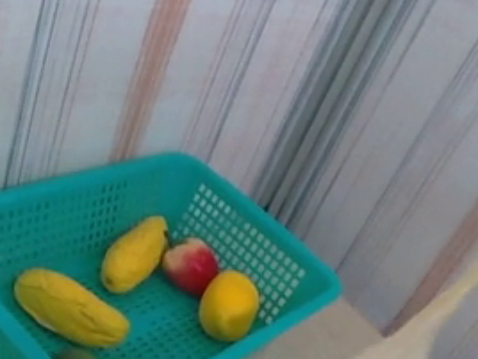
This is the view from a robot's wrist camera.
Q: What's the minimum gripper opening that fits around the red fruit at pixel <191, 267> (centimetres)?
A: I'd estimate 5.6cm.
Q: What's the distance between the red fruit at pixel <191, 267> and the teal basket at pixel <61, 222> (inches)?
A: It comes to 5.9in.
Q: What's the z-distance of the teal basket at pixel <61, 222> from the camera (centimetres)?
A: Somewhere near 72.0cm.
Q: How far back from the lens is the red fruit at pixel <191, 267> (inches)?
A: 30.5in.
